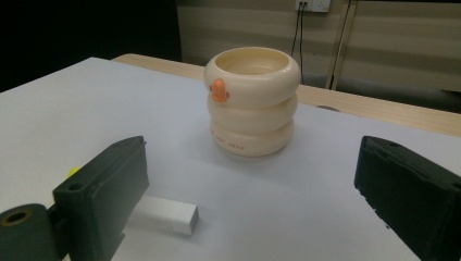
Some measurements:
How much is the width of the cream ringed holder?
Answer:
0.096 m
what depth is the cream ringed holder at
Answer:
0.224 m
